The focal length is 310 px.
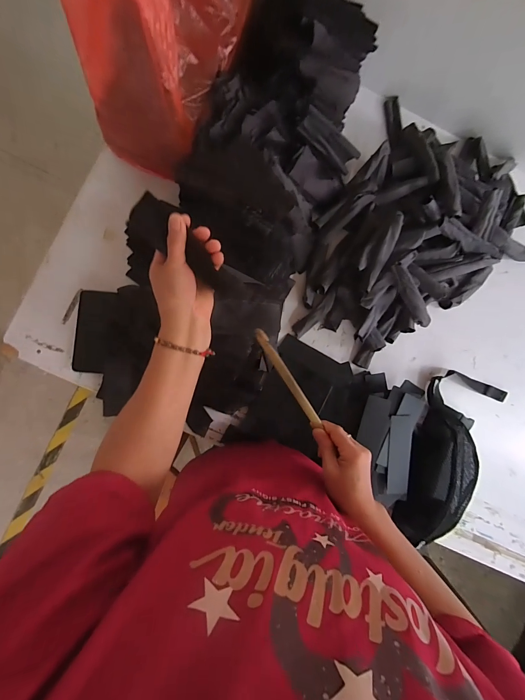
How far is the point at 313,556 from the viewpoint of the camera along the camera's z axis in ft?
0.905

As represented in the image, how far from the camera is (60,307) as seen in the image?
640 millimetres

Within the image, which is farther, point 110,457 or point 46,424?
point 46,424

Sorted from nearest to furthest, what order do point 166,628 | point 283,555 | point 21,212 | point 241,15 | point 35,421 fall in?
point 166,628
point 283,555
point 241,15
point 35,421
point 21,212

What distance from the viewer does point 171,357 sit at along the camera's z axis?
1.163 ft

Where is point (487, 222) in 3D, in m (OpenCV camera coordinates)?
(0.460, -0.260, 0.638)

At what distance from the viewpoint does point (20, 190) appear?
1.634 m

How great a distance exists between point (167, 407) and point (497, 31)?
35.80 inches

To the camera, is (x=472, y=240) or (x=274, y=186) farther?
(x=472, y=240)

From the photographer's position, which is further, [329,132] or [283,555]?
[329,132]

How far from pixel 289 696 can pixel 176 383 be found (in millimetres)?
268

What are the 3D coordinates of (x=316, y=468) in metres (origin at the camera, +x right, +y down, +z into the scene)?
(0.083, 0.182, 0.482)

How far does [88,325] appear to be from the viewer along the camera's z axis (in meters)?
0.629

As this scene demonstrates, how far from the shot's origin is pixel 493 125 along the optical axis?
728mm

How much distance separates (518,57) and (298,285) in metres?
0.608

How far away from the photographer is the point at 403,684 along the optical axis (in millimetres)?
207

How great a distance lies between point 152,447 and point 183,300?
174mm

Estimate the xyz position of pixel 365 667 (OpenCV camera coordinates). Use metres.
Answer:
(0.069, 0.213, 0.209)

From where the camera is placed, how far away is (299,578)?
0.825 ft

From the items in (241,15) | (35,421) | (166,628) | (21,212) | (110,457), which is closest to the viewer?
(166,628)

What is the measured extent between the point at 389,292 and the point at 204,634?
62.1 centimetres

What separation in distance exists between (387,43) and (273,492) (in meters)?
0.902

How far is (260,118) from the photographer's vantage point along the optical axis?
1.846 feet
